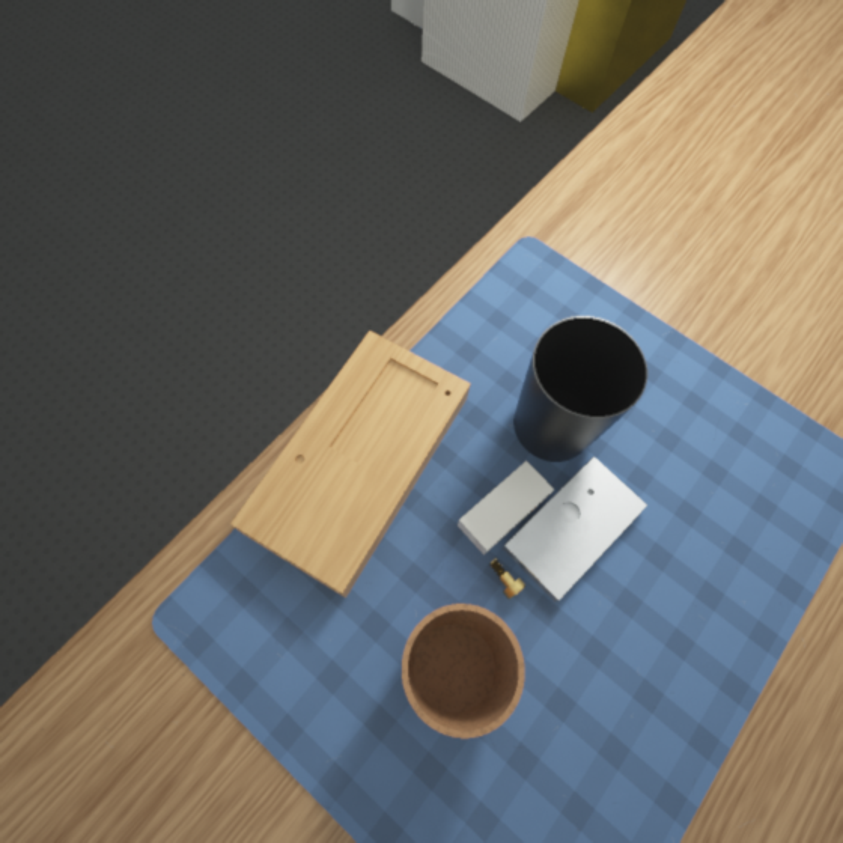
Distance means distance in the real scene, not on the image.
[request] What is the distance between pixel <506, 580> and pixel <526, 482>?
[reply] around 9 cm
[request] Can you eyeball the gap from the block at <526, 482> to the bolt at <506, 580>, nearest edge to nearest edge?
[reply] around 1 cm
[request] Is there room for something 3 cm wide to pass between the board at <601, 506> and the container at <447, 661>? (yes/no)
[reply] yes
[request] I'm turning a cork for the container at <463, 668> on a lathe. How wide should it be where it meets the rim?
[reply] around 8 cm
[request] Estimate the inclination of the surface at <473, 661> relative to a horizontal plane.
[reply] around 0°
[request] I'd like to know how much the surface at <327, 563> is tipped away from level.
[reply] around 0°
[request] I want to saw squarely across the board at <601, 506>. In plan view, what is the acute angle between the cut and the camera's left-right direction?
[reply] around 43°
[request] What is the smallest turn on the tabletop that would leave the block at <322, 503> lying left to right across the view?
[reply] around 60°
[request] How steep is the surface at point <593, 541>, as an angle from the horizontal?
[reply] around 0°
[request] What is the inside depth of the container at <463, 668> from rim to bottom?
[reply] around 8 cm
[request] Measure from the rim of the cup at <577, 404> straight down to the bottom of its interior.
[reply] around 12 cm
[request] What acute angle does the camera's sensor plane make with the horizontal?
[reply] around 23°
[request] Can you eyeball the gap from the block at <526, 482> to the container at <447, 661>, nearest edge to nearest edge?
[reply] around 5 cm
